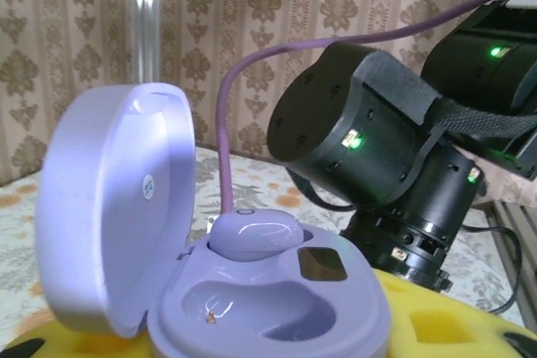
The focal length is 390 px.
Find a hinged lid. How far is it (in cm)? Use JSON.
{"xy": [113, 210], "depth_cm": 6.5}
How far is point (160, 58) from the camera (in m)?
0.840
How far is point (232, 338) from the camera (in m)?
0.052
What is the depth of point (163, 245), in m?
0.087
